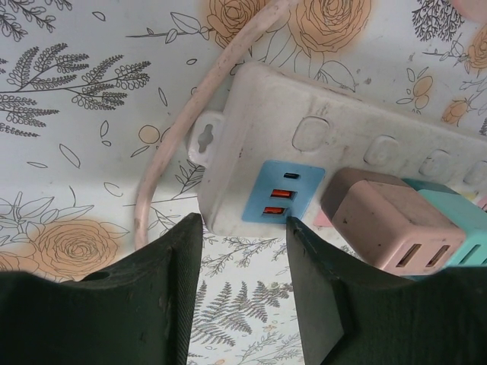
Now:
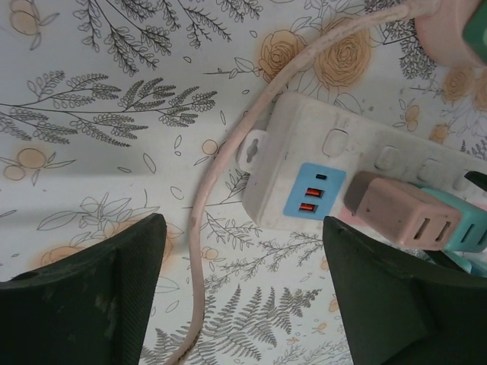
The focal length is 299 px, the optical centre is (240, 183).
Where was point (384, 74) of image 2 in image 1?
[389, 34]
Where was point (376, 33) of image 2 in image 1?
out of view
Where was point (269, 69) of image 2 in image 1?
[224, 29]
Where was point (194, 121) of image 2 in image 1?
[123, 102]
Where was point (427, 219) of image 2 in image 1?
[417, 244]
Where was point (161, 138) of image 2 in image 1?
[80, 124]
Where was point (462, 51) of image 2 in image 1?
out of view
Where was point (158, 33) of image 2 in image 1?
out of view
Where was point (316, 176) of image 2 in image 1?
[284, 175]
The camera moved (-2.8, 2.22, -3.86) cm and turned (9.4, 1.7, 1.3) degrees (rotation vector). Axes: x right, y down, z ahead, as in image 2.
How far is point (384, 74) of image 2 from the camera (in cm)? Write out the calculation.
Same point in image 1: (389, 34)
Lens distortion: small
Without the rotation = (389, 34) rotated by (-9.4, -1.7, -1.3) degrees = (366, 90)
Parallax in x = 366 - 384 = -18 px
Pixels from centre = 366 - 240 = 126 px
Depth = (focal length × move right - pixels from centre × move ahead) / parallax = (299 × (-2.8) - 126 × (-3.86)) / (-18) = (-837.2 - (-486.36)) / (-18) = -350.84 / (-18) = 19.5 cm
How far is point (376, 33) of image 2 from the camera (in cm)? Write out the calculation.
Same point in image 1: out of view, so can't triangulate
Depth by eye ≈ 18.1 cm
